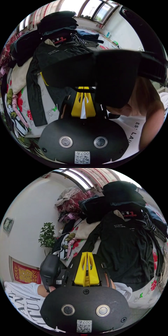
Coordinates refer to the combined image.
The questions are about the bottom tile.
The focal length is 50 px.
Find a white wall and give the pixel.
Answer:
(28, 208)

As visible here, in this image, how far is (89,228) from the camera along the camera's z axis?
506 millimetres

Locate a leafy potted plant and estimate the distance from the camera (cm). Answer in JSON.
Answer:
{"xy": [47, 235], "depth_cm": 68.8}

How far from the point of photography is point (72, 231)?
2.537 ft

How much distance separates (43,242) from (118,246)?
41.99 inches

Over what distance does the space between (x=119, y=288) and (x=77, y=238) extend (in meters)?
0.612

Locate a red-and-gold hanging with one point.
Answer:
[24,272]

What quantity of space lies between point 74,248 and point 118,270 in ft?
1.669

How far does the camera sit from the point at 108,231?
0.341 meters

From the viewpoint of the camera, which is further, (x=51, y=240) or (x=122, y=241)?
(x=51, y=240)

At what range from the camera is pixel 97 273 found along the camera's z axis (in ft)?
0.223

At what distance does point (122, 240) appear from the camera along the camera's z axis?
0.289m

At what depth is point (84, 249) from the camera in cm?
47.7

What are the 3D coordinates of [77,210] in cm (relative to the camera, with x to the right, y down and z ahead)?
(-13.1, -84.0, 74.3)

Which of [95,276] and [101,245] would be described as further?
[101,245]

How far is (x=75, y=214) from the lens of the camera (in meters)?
0.818

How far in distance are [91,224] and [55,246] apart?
50.2cm

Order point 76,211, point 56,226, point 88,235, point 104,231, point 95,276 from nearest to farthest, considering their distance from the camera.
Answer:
point 95,276
point 104,231
point 88,235
point 76,211
point 56,226

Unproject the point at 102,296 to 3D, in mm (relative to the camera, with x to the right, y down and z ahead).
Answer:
(19, 44, 38)

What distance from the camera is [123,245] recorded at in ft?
0.932
